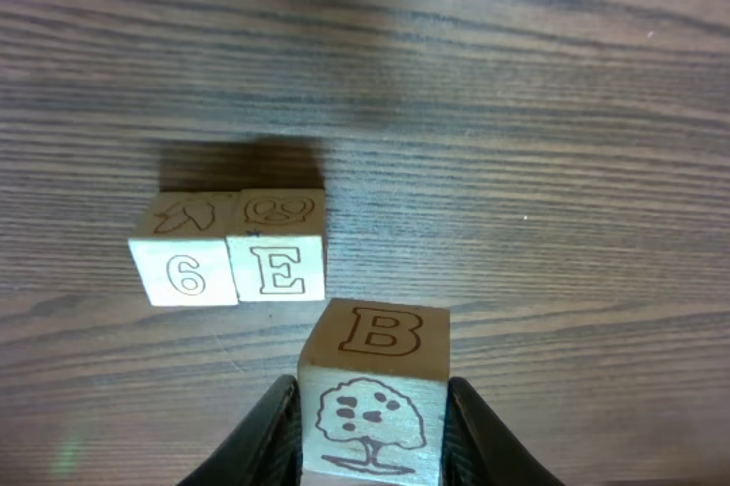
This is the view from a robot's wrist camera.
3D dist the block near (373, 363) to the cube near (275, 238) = 65 mm
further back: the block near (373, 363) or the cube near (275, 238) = The cube
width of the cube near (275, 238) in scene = 30 mm
